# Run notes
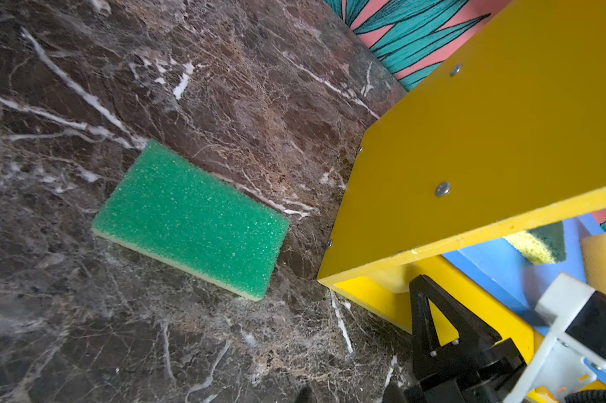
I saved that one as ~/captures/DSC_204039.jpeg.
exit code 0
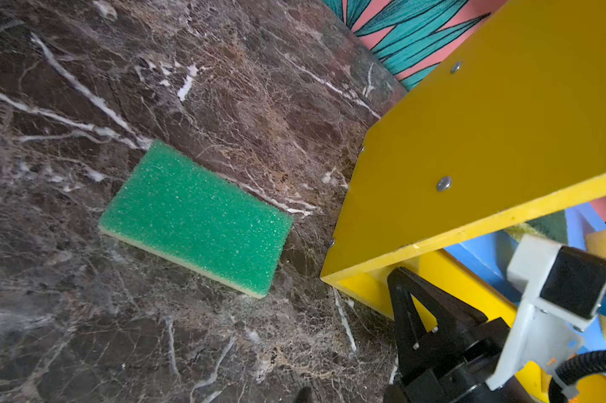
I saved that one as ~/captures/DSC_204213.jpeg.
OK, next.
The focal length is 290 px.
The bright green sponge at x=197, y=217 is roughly 6.8 cm across.
